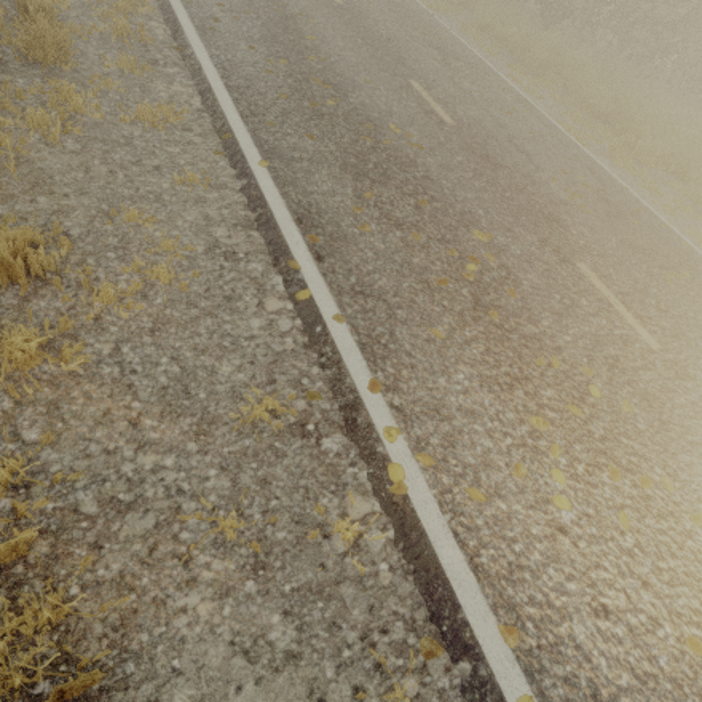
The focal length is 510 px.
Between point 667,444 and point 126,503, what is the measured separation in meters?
4.43

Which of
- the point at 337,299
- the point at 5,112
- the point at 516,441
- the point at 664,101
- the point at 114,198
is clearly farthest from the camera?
the point at 664,101

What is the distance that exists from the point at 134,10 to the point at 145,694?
28.9ft

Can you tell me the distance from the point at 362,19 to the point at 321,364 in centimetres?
956

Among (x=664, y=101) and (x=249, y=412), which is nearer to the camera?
(x=249, y=412)

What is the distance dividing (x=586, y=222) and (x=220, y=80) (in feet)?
18.0

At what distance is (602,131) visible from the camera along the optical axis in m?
11.6

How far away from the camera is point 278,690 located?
2.73 meters

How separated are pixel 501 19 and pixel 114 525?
748 inches

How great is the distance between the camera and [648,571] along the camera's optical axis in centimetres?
351

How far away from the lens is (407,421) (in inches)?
155

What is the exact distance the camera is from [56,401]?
139 inches

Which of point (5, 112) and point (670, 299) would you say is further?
point (670, 299)

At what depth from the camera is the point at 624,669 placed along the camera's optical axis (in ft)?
9.90

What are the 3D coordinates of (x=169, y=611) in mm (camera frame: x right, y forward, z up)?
(-955, 2860, -1402)

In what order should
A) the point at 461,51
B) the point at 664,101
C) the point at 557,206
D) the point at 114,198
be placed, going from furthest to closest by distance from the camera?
the point at 664,101 > the point at 461,51 > the point at 557,206 > the point at 114,198

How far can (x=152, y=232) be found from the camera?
4877mm

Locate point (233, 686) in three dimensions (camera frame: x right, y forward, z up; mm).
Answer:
(-587, 2697, -1725)

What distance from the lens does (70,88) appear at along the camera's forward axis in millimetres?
5851

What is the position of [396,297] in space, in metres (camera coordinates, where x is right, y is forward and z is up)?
(0.46, 4.90, 0.51)

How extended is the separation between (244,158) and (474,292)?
9.86 ft

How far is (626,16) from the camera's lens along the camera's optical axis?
16.4 meters

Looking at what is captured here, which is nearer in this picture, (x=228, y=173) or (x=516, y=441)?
(x=516, y=441)
